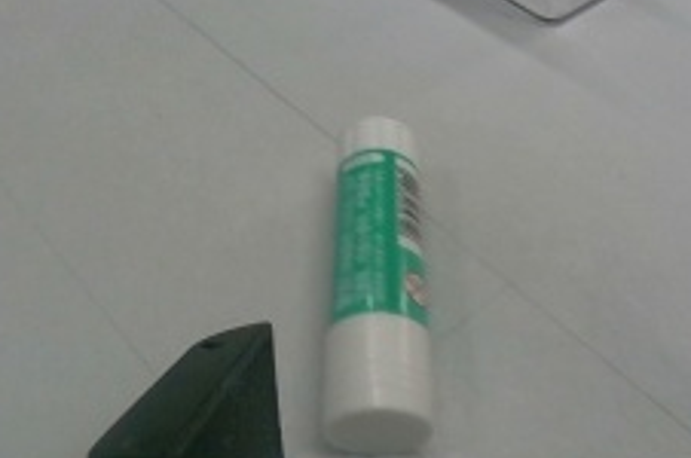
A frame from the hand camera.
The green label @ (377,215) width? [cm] approx. 2.2 cm
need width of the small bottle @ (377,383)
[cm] approx. 2.2 cm
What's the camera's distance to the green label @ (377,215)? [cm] approx. 17.4 cm
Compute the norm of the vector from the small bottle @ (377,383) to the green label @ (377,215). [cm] approx. 4.9 cm
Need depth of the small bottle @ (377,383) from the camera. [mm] approx. 148 mm
